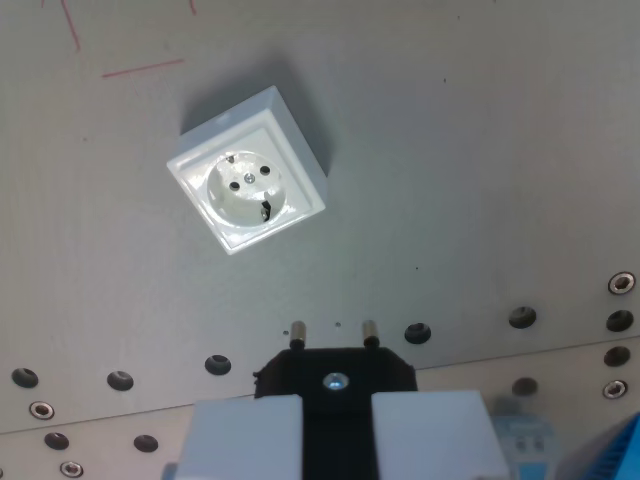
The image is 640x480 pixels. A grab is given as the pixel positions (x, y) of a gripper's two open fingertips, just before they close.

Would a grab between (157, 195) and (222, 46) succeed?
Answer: No

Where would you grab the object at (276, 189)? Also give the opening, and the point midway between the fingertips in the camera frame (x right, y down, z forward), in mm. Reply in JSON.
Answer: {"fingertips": [[186, 201], [319, 133]], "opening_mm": 84, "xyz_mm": [-38, -46, 333]}

